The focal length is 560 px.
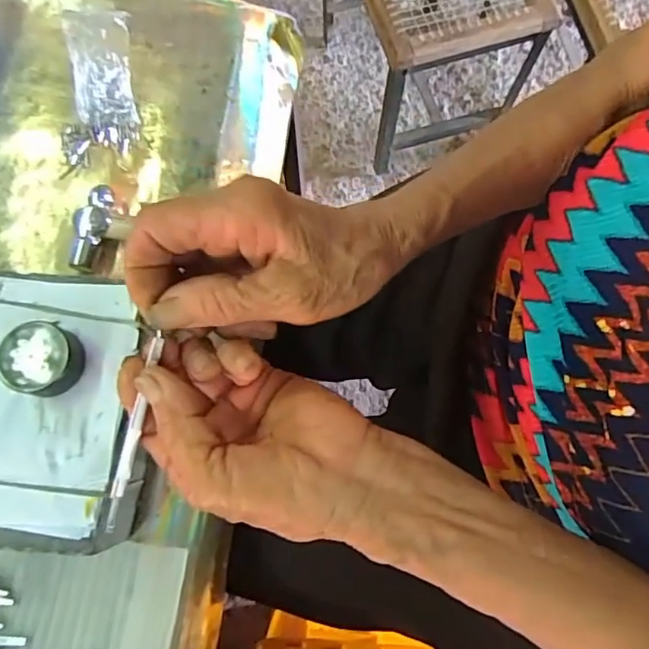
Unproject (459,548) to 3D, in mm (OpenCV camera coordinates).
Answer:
(53, 88, 219)

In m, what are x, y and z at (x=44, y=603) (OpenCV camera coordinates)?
(-0.167, 0.167, 0.342)

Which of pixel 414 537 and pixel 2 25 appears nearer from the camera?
pixel 414 537

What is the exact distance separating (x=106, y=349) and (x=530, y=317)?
0.772ft

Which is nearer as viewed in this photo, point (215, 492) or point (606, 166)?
point (215, 492)

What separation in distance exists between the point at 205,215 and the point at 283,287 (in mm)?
39

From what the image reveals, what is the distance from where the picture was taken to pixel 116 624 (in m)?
0.333

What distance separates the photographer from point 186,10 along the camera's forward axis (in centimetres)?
45.1

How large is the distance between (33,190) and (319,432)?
1.045 feet

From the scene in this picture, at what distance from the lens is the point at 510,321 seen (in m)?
0.339

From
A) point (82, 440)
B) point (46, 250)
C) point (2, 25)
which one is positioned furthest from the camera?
point (2, 25)

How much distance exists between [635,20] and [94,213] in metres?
1.258

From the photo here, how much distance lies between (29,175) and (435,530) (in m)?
0.381

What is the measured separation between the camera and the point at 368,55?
45.12 inches

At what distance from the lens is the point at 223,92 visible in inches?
17.21

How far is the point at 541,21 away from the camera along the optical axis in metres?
0.748

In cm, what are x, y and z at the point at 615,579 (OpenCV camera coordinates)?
(12.1, 10.6, 22.8)

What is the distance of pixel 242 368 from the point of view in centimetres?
22.1

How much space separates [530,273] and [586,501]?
0.386 ft

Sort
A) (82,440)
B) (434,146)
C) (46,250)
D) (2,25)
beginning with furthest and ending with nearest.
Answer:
(434,146) → (2,25) → (46,250) → (82,440)

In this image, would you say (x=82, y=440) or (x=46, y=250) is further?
(x=46, y=250)

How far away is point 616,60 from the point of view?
0.292 metres

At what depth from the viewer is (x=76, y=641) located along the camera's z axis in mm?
337
